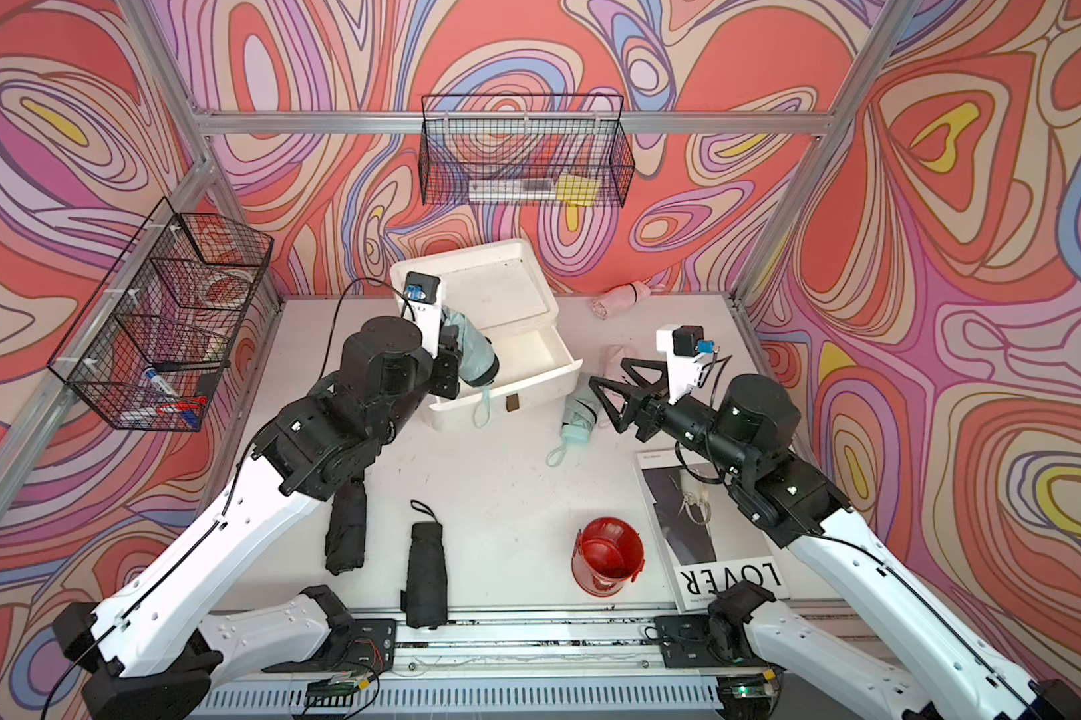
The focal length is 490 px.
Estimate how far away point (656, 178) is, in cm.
102.7
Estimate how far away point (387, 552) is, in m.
0.835
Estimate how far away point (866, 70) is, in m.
0.830
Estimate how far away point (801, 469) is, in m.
0.522
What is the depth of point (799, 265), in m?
1.044
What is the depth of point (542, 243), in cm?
115.6
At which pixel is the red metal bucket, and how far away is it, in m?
(609, 552), 0.833 m
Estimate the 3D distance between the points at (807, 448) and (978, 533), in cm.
35.3
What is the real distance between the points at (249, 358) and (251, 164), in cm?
44.3
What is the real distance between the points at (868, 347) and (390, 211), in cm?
95.4
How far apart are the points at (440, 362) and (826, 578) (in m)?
0.448
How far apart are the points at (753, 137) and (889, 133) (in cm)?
21.7
